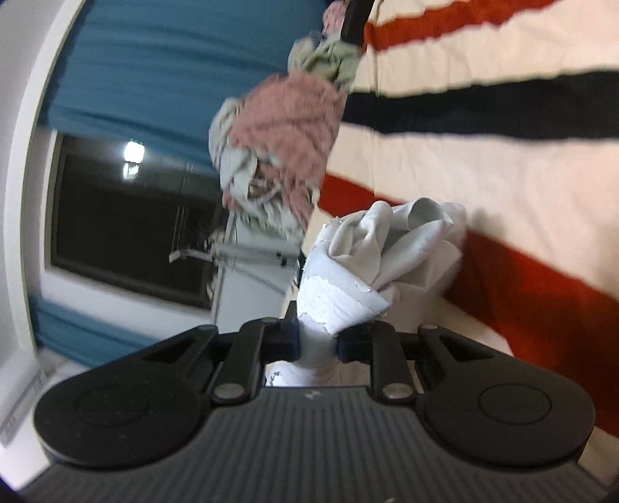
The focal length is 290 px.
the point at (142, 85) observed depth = 53 inches
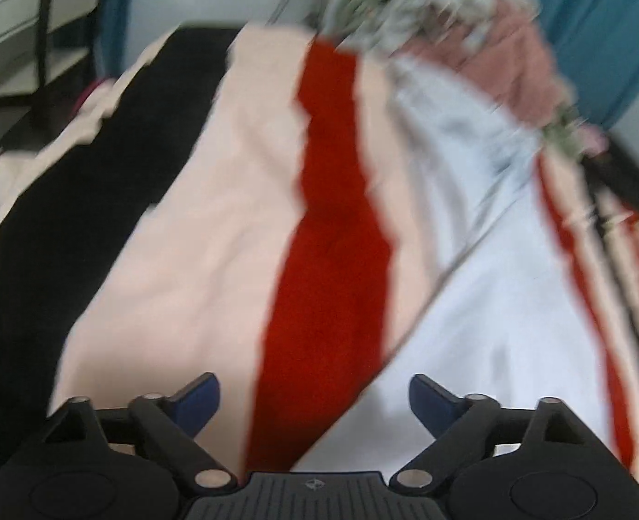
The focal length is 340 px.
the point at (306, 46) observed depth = 18 inches
